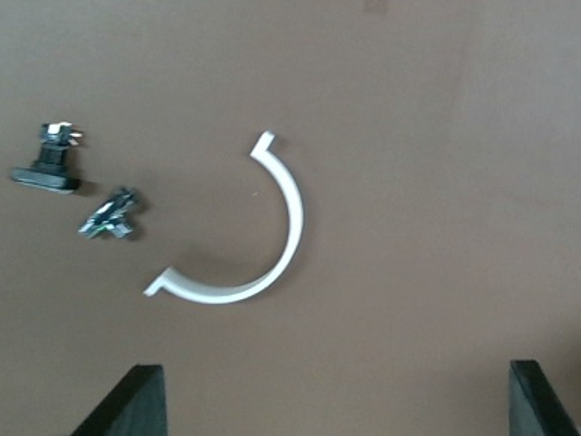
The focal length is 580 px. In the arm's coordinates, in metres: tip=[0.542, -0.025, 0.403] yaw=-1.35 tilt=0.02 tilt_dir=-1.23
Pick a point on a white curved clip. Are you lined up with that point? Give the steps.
White curved clip: at (295, 223)
Spot straight below the gripper: (359, 183)
Error right in the picture ≈ -0.064 m
Error up in the picture ≈ -0.037 m
Picture right, in the arm's axes = (cos(yaw), sin(yaw)) = (cos(-1.35), sin(-1.35)) = (0.219, -0.976)
Picture up, in the arm's axes = (-sin(yaw), cos(yaw)) = (0.976, 0.219)
Move = error right × picture right + error up × picture up = -0.064 × (0.219, -0.976) + (-0.037) × (0.976, 0.219) = (-0.050, 0.054) m
Goal = tip + move = (0.542, -0.025) + (-0.050, 0.054) = (0.492, 0.029) m
Distance to move = √((-0.050)² + 0.054²) = 0.074 m
Lined up (within 0.02 m)? 0.074 ≥ 0.02, so no
